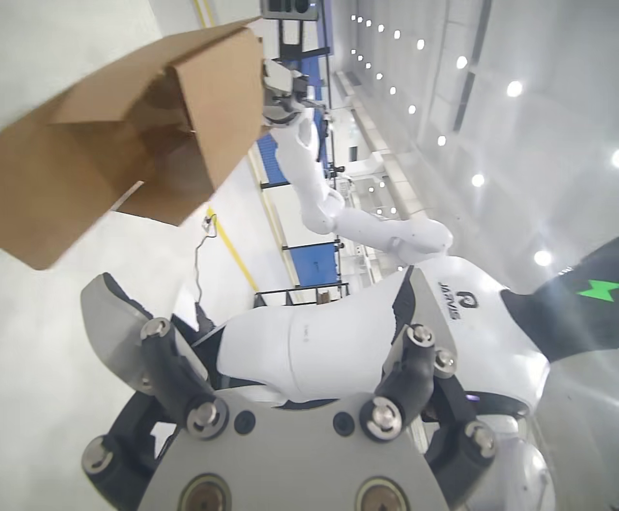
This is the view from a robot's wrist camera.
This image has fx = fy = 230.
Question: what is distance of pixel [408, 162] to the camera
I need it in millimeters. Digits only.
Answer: 5591

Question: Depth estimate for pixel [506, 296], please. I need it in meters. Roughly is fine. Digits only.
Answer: 0.39

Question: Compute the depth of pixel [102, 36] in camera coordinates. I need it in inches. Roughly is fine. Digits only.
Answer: 12

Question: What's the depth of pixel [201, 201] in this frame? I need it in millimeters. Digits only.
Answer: 165

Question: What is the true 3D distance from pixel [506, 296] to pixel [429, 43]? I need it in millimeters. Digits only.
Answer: 6471

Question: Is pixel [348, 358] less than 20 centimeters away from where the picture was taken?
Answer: No.

